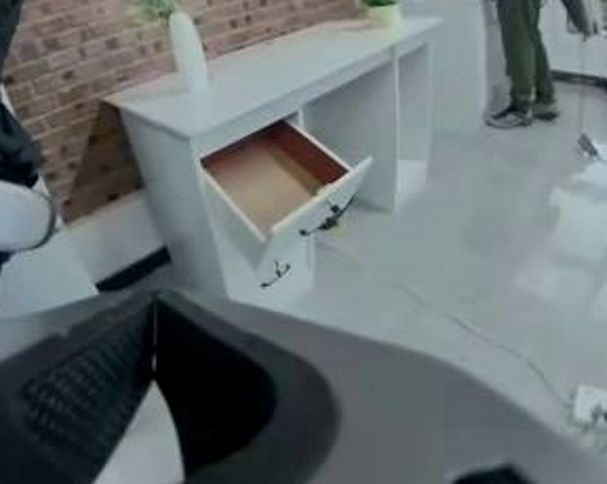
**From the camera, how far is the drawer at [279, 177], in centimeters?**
82.6

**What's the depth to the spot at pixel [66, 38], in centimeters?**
62.4

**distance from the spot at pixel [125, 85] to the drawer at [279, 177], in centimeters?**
61.2

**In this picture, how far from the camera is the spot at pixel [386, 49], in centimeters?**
92.0

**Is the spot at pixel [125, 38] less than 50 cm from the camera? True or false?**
False.

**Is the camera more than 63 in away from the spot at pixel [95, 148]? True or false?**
False.

